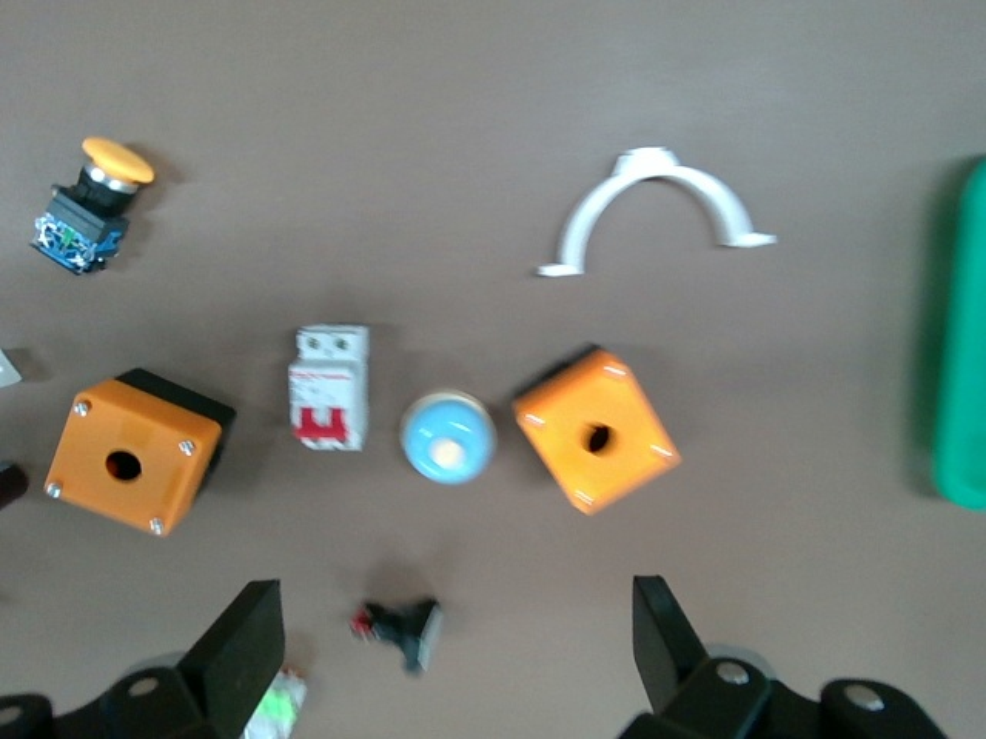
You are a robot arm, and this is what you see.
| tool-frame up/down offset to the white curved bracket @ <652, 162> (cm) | up by 16.8 |
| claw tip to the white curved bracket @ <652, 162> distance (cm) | 31.3 |
